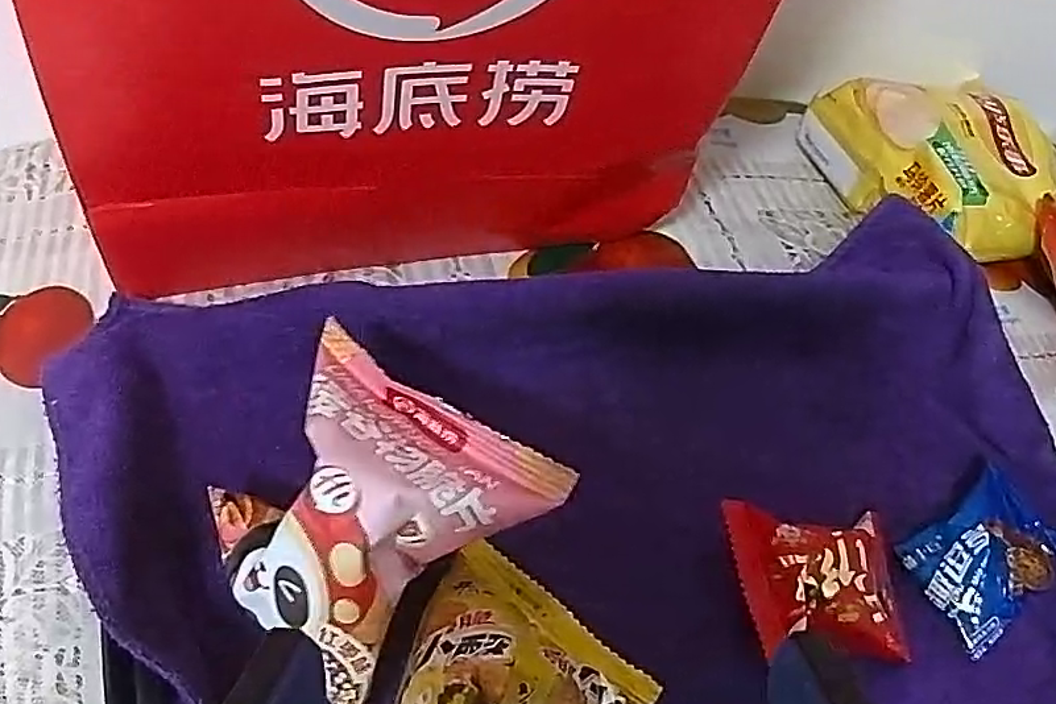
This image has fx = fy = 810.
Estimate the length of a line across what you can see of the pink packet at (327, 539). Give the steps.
Real size ≈ 7.5 cm
Edges: (256, 618), (449, 406)
Apparent size = √((449 − 256)² + (618 − 406)²) = 287 px
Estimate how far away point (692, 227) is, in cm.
35.1
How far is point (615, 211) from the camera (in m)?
0.311
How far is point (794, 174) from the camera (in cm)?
38.9
